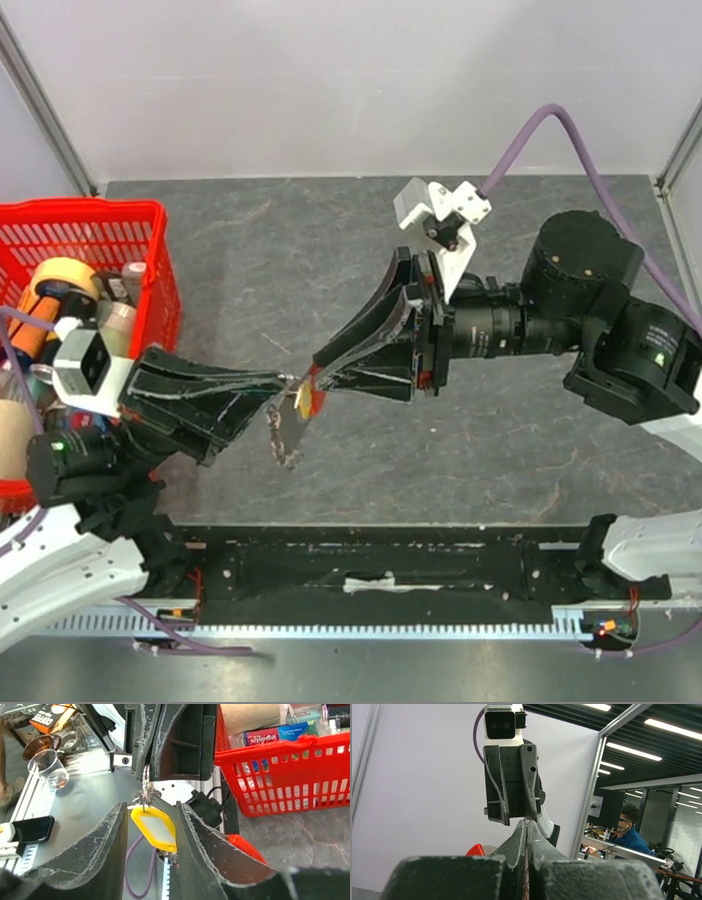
- how far is the hand from the yellow tag @ (154, 827) at the finger tips
Answer in cm. Return JSON.
- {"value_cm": 1.5}
